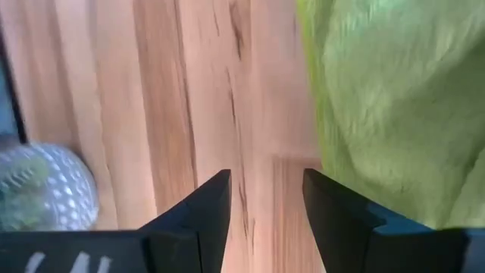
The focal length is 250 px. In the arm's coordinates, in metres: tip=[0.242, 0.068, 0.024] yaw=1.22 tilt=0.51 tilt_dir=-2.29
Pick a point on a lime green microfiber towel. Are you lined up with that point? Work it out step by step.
Lime green microfiber towel: at (395, 49)
Spot straight below the gripper: (291, 160)
Offset right in the image ~ 0.045 m
Offset up in the image ~ 0.057 m
Image right, in the arm's axes = (cos(yaw), sin(yaw)) = (cos(1.22), sin(1.22)) = (0.344, 0.939)
Image up, in the arm's axes = (-sin(yaw), cos(yaw)) = (-0.939, 0.344)
Move = offset right * image right + offset up * image up = 0.045 * (0.344, 0.939) + 0.057 * (-0.939, 0.344) = (-0.038, 0.062) m
New position = tip + move = (0.242, 0.068) + (-0.038, 0.062) = (0.204, 0.130) m
Distance to move = sqrt((-0.038)**2 + 0.062**2) = 0.073 m
Lined up (within 0.02 m)? 0.073 >= 0.02, so no
